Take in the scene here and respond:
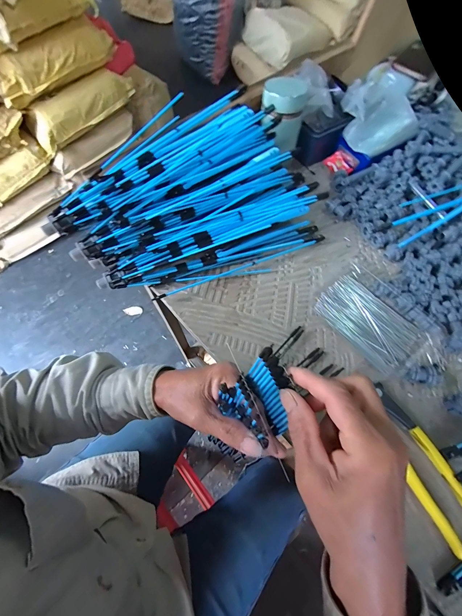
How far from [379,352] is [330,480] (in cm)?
22.8

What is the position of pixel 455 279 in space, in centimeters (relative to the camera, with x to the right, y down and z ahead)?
(30.9, -4.0, 38.2)

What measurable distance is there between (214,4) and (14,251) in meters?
1.712

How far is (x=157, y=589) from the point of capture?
32.0 centimetres

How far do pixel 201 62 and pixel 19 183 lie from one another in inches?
56.06

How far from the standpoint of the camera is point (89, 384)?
11.02 inches

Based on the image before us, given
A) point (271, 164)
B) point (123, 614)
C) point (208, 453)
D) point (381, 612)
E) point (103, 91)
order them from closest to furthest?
point (381, 612), point (123, 614), point (271, 164), point (208, 453), point (103, 91)

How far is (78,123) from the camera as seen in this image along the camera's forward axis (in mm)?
1071

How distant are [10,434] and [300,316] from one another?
1.113 feet

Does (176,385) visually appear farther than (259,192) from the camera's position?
No

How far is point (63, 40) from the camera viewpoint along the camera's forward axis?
90.9cm

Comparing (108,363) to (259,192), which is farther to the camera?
(259,192)

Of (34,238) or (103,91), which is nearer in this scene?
(103,91)

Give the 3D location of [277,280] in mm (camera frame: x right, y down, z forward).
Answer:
(67, -38, 394)

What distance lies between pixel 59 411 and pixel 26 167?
1171 millimetres

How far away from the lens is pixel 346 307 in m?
0.378

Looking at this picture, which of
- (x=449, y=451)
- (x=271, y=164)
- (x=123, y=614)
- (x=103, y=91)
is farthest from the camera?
(x=103, y=91)

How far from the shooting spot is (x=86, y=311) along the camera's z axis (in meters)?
1.172

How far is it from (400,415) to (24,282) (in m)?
1.447

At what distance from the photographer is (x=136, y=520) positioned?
1.208 ft

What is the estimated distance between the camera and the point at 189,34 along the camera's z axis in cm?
165.7

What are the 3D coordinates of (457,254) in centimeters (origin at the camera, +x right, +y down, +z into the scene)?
(32.5, -7.7, 39.8)

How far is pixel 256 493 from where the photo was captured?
46.0 cm
